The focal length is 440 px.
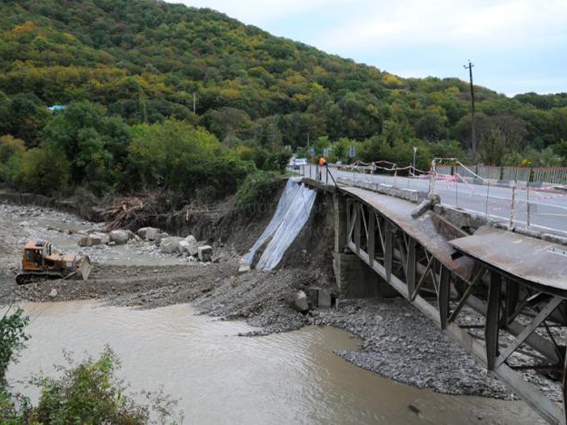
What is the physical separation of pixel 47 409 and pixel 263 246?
53.0 feet

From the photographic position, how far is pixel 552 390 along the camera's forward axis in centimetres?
1115

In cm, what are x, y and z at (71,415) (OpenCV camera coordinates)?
(-398, 381, 816)

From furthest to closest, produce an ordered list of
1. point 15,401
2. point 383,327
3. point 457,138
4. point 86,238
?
1. point 457,138
2. point 86,238
3. point 383,327
4. point 15,401

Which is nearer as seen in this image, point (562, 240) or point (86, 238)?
point (562, 240)

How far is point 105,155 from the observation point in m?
48.5

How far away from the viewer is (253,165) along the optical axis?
121 ft

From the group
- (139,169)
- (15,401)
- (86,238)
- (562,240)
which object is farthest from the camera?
(139,169)

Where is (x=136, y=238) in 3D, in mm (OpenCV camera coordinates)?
(-11391, 2007, 33902)

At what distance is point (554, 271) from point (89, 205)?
151ft

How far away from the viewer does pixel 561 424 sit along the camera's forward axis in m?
6.57

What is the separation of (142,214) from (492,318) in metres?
33.8

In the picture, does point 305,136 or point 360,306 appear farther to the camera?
point 305,136

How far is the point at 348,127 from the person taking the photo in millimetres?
70453

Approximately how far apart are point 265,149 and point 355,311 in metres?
25.9

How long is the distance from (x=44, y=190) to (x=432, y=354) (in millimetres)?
50902

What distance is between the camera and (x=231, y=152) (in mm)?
41374

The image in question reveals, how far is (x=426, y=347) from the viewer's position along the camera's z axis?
550 inches

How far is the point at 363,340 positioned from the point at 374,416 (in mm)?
4348

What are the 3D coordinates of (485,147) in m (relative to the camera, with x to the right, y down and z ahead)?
(15.53, -5.00, 34.37)

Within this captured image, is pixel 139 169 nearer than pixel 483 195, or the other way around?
pixel 483 195

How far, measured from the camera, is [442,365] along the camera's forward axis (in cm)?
1294

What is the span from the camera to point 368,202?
13880mm
